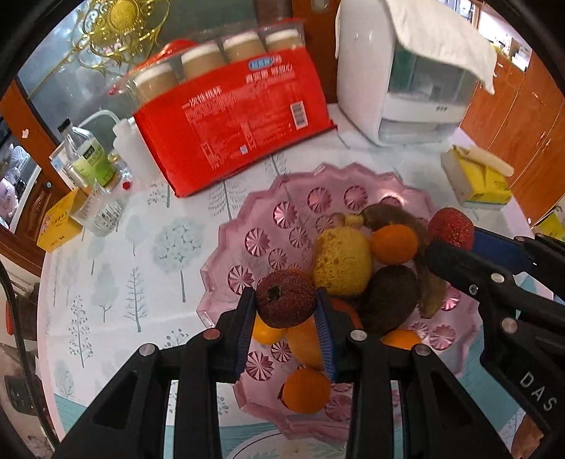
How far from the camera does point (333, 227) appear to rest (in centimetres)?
21.3

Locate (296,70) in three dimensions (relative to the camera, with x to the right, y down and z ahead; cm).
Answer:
(2.3, -24.7, 24.7)

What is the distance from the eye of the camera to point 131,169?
32.3cm

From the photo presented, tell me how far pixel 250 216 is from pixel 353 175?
4.85 inches

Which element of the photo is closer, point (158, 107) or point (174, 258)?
point (158, 107)

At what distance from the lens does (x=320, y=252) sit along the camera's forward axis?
19.7 cm

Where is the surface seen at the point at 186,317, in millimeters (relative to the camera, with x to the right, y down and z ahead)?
(-116, 96, 236)

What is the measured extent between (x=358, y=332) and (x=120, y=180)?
49.9 cm

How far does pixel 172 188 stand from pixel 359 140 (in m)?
0.33

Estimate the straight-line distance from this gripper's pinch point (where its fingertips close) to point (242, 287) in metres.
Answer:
0.08

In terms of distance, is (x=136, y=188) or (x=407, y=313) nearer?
(x=407, y=313)

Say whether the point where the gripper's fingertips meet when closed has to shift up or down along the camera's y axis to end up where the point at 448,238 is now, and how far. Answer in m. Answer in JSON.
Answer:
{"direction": "up", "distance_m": 0.035}

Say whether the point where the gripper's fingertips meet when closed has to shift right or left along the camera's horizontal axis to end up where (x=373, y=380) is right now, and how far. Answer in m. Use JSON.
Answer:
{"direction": "right", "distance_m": 0.030}

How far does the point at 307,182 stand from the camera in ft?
0.76

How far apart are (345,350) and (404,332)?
5.04 inches

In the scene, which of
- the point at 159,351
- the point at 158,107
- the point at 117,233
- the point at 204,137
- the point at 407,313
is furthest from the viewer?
the point at 117,233

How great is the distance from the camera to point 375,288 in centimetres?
18.6

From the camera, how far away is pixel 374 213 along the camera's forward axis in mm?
211

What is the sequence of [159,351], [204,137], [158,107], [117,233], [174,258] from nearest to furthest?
[159,351], [158,107], [204,137], [174,258], [117,233]

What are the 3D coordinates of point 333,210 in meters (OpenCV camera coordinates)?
(0.061, -0.034, 0.246)

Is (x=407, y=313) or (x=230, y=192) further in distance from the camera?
(x=230, y=192)

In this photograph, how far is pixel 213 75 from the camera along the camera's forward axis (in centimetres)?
20.7

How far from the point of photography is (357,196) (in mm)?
240

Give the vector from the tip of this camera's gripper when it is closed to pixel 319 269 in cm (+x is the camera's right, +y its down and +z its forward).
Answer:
(3.5, -0.8, 6.2)

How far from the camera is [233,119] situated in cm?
25.5

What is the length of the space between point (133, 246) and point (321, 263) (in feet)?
0.94

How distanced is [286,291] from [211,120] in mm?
244
